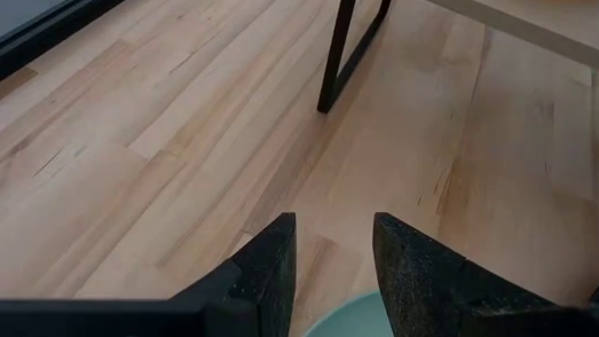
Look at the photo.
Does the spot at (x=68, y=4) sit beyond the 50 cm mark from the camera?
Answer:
No.
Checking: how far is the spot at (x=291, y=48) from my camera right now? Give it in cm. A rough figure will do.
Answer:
41 cm.
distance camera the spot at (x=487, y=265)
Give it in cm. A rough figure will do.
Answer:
29 cm.
